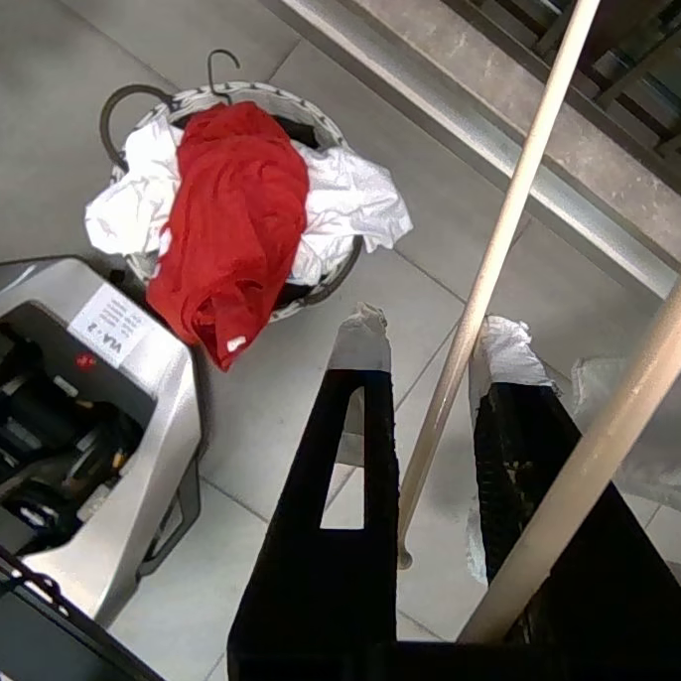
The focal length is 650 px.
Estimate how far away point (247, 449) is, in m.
1.369
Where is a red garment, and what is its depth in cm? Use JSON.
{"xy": [237, 216], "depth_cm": 95.8}
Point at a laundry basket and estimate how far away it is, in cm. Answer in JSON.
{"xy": [299, 115], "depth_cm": 103.6}
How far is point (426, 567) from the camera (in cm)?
144.3
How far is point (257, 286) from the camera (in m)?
0.978
